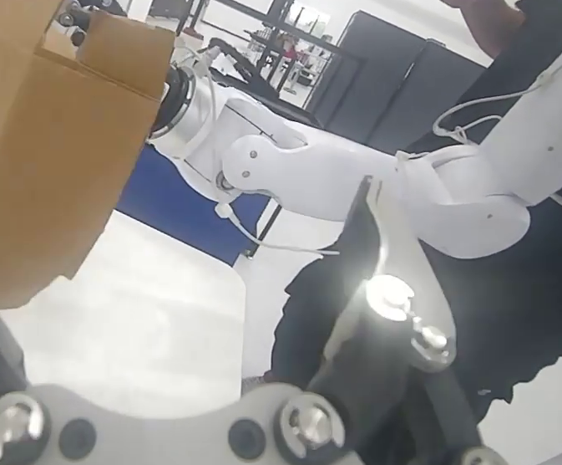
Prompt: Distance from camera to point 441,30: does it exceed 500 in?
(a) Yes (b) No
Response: b

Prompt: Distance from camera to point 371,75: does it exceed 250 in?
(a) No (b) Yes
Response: a

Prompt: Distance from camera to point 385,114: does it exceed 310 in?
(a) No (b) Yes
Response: a

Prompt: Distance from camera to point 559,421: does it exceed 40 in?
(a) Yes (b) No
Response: a

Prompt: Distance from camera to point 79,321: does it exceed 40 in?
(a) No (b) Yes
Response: a

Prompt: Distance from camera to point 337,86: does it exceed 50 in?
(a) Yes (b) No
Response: a

